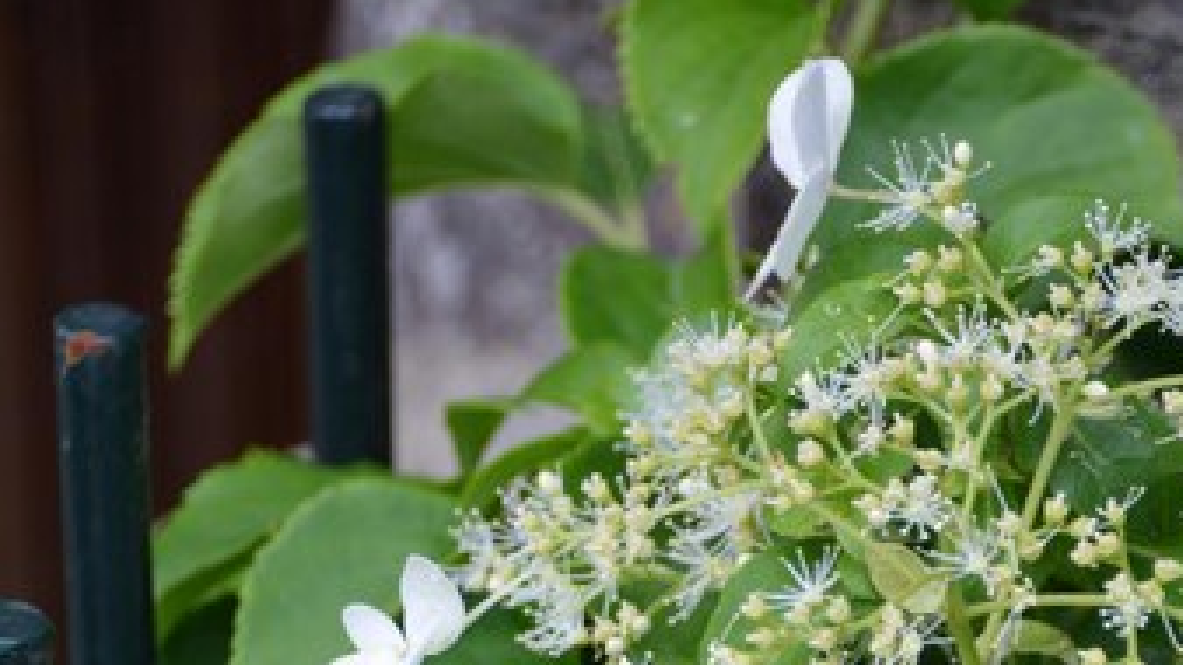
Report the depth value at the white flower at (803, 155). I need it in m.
0.785
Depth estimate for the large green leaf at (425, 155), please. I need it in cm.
101.3
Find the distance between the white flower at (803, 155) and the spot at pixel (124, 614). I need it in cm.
14.7
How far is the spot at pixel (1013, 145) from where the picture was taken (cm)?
89.1
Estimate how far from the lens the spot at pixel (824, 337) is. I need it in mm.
788
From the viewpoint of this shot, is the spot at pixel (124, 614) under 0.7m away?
no
